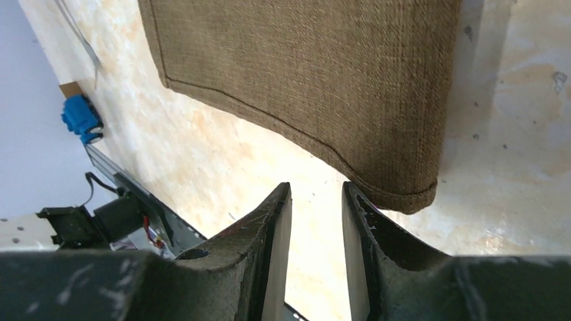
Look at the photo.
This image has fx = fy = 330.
What is the real-world size of the blue toy car at its longest? Tell me briefly. My estimate is 80 millimeters.
What's the 3D distance the cloth @ (304, 40) to the blue toy car @ (80, 116)? Tell me briefly. Around 510 millimeters, point to point.
Find the true width of the blue toy car. Tell me briefly. I'd put it at 51 millimeters.
Out of the cloth and the blue toy car, which one is the farther away? Tell me briefly. The blue toy car is more distant.
